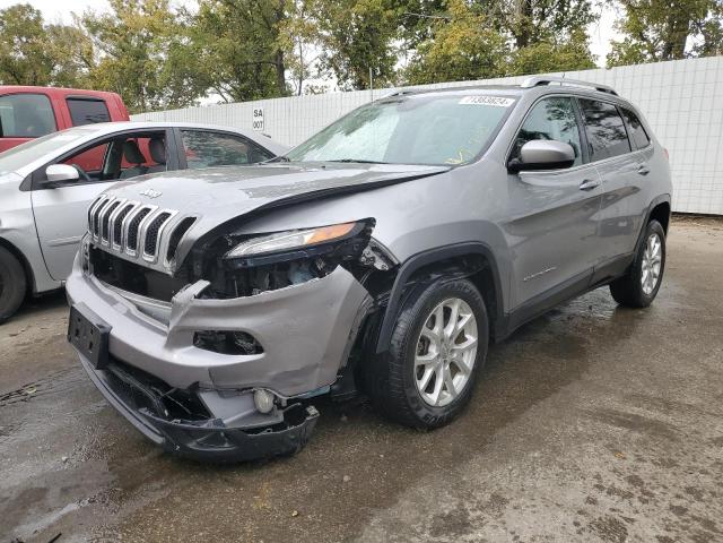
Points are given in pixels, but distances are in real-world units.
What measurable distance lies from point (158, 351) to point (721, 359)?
362 cm

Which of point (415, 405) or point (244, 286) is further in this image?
point (415, 405)

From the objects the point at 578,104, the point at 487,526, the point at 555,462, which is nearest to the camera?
the point at 487,526

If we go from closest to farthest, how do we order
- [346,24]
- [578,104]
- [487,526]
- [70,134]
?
[487,526]
[578,104]
[70,134]
[346,24]

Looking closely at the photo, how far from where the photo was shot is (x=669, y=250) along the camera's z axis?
7.39m

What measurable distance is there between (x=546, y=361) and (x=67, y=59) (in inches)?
1447

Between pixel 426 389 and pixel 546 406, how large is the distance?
2.64ft

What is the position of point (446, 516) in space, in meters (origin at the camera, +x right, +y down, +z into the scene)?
(0.33, 0.94, 2.12)

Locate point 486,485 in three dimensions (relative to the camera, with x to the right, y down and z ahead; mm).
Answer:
(524, 899, 2307)

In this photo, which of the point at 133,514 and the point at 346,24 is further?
the point at 346,24

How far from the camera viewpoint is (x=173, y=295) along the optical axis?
233cm

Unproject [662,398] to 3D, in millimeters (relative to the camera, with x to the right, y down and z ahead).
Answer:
(1729, 730, 3154)

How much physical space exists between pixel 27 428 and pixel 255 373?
1.55 meters

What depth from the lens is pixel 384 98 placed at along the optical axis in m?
3.94

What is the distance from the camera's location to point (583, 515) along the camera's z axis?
2.13m

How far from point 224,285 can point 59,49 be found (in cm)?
3628

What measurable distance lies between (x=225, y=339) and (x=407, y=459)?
39.6 inches

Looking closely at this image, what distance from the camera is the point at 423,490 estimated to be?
89.4 inches

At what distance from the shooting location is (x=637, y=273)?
4582 mm

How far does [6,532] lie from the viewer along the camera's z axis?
80.0 inches

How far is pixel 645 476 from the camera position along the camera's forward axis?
238 centimetres

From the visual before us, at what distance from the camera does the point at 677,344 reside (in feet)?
13.2
